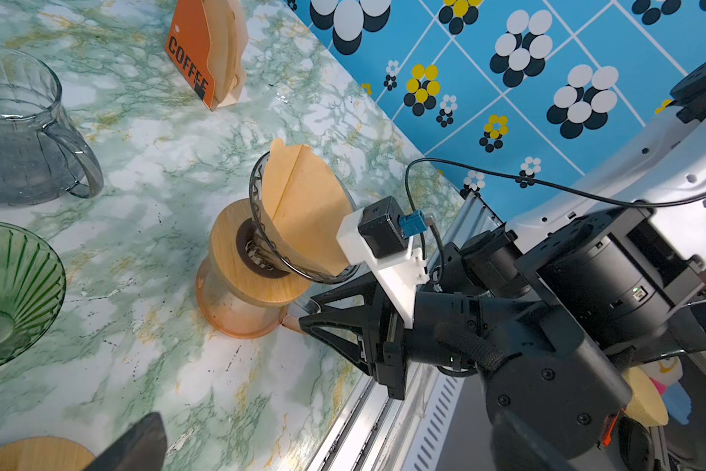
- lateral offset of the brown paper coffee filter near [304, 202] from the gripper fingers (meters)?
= left by 0.015
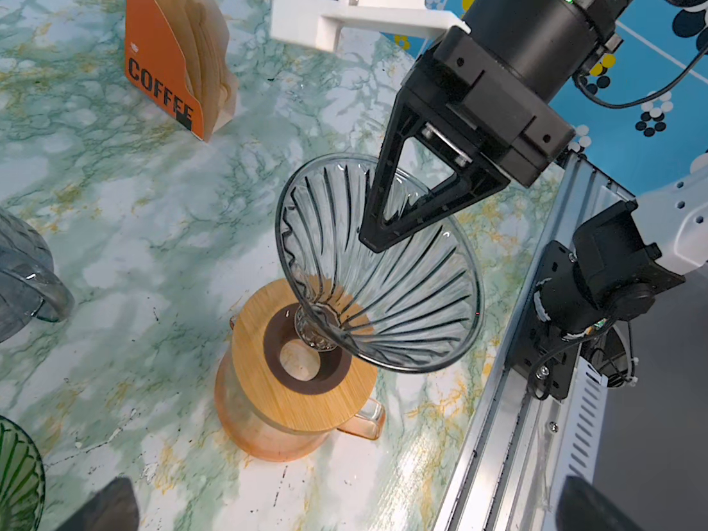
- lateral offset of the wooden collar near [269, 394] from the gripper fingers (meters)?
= left by 0.043
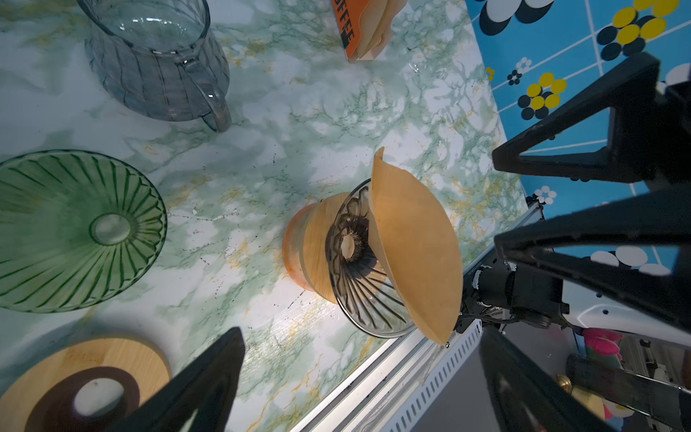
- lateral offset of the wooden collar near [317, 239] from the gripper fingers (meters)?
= left by 0.035
